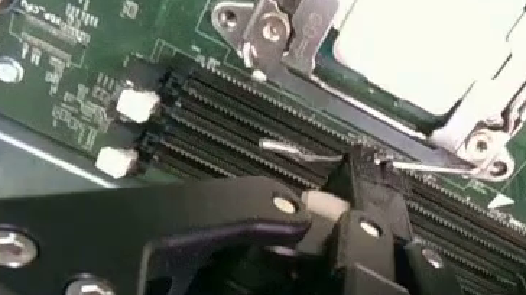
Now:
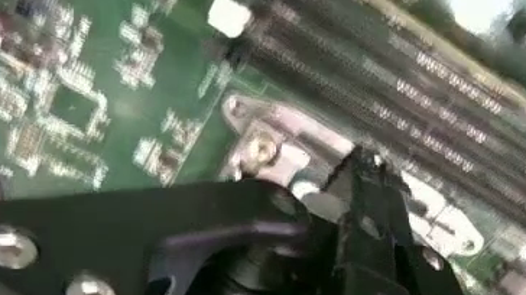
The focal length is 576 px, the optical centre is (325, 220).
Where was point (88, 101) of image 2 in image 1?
out of view
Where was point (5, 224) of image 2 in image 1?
on the gripper
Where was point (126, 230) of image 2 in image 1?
on the gripper
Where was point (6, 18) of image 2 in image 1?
out of view
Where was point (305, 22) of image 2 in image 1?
out of view
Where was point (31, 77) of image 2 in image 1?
out of view
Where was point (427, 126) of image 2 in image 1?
out of view
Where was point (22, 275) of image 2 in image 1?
on the gripper
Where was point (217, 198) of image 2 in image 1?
on the gripper
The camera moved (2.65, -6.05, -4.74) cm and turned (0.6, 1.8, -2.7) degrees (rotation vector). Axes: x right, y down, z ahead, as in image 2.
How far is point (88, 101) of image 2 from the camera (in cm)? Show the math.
Same point in image 1: out of view, so can't triangulate
Estimated depth ≈ 18.4 cm
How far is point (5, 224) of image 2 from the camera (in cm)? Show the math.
Same point in image 1: it moves with the camera, so can't triangulate
Estimated depth ≈ 7.2 cm
